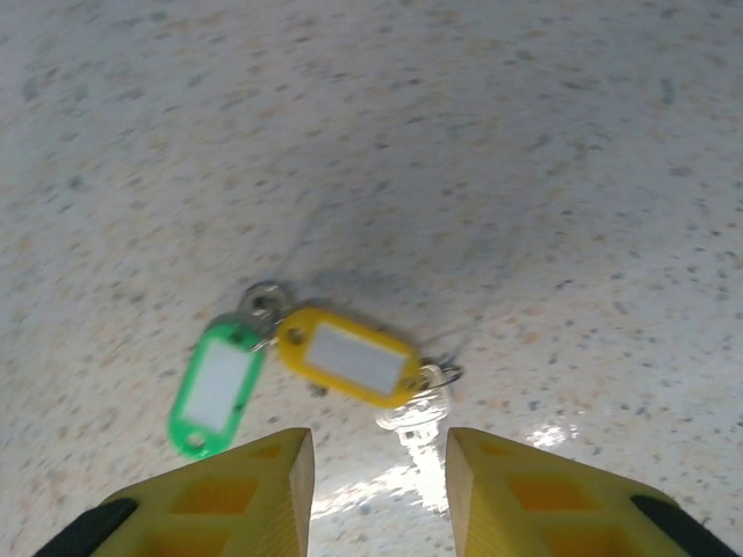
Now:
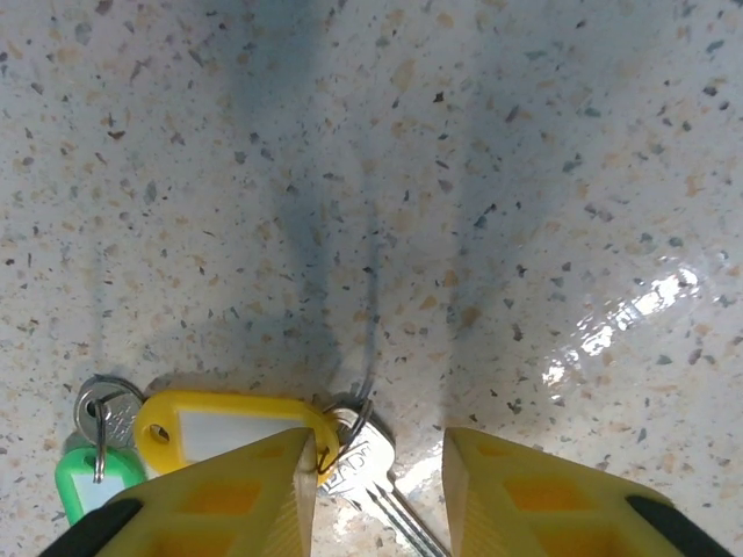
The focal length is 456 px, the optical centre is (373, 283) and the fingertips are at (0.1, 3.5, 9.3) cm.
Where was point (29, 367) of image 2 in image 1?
[224, 256]
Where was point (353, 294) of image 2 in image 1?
[472, 297]
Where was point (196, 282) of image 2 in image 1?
[380, 249]
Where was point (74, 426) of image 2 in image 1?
[234, 307]
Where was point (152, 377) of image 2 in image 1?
[310, 296]
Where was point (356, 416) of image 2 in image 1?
[436, 375]
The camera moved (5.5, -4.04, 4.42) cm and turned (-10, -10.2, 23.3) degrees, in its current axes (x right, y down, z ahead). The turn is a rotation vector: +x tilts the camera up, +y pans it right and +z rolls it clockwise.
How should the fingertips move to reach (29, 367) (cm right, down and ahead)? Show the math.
In image 1: (224, 256)
Lens distortion: small
Without the rotation = (224, 256) rotated by (10, 10.2, -23.3) degrees = (292, 224)
Disparity in x = 292 - 29 = 263 px
Pixels from centre = 292 - 373 = -81 px
Depth = (focal length * move right - pixels from centre * move ahead) / disparity = (456 * 5.5 - (-81) * 4.42) / 263 = (2508 - (-358.02)) / 263 = 2866.02 / 263 = 10.9 cm
Right of the camera = (x - centre x) * depth / focal length = (29 - 373) * 10.9 / 456 = -8.2 cm
Down from the camera = (y - centre y) * depth / focal length = (367 - 283) * 10.9 / 456 = 2.0 cm
Offset = (right, down, depth) - fingertips = (-8.2, 2.0, 10.9) - (0.1, 3.5, 9.3) = (-8.3, -1.5, 1.6) cm
Between the fingers? no
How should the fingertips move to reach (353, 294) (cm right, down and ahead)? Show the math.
In image 1: (472, 297)
Lens distortion: small
Without the rotation = (472, 297) rotated by (10, 10.2, -23.3) degrees = (542, 157)
Disparity in x = 542 - 353 = 189 px
Pixels from centre = 542 - 373 = 169 px
Depth = (focal length * move right - pixels from centre * move ahead) / disparity = (456 * 5.5 - 169 * 4.42) / 189 = (2508 - 746.98) / 189 = 1761.02 / 189 = 9.3 cm
Right of the camera = (x - centre x) * depth / focal length = (353 - 373) * 9.3 / 456 = -0.4 cm
Down from the camera = (y - centre y) * depth / focal length = (294 - 283) * 9.3 / 456 = 0.2 cm
Offset = (right, down, depth) - fingertips = (-0.4, 0.2, 9.3) - (0.1, 3.5, 9.3) = (-0.5, -3.3, 0.0) cm
Between the fingers? no
